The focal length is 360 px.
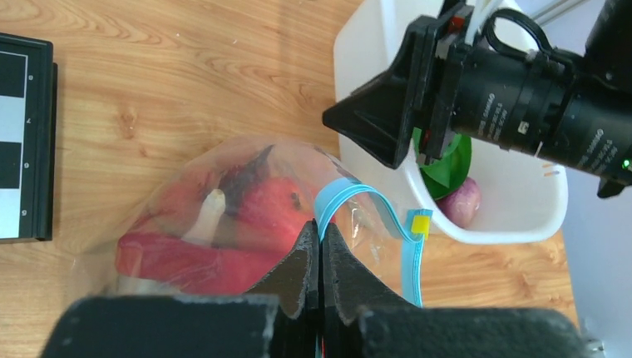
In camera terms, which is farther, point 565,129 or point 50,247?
point 50,247

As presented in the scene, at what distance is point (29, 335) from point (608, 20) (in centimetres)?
42.0

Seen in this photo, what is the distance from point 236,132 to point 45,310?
0.760 feet

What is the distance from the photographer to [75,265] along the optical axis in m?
0.300

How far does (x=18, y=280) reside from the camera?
0.280 metres

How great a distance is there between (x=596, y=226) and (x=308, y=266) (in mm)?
843

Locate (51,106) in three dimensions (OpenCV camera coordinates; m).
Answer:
(-0.210, -0.058, 0.289)

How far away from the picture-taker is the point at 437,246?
0.516 meters

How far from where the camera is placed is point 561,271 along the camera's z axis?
670mm

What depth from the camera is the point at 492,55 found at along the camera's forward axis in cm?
21.3

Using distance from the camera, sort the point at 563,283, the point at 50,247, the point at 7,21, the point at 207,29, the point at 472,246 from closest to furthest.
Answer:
the point at 50,247 < the point at 7,21 < the point at 207,29 < the point at 472,246 < the point at 563,283

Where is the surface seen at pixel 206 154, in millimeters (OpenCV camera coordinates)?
(-111, -25, 368)

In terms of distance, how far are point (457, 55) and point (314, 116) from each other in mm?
275

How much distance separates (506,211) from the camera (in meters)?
0.449

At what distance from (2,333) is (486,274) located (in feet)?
1.912

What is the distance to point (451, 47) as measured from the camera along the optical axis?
0.196 metres

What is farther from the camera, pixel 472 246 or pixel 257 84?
pixel 472 246

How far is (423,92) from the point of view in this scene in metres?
0.213

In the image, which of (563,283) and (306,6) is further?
(563,283)

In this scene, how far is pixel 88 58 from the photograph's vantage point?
344 millimetres

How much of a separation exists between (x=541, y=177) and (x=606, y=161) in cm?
26.6

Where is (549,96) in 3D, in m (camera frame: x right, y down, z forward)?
(0.130, -0.046, 0.197)

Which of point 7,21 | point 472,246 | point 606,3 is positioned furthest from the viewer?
point 472,246
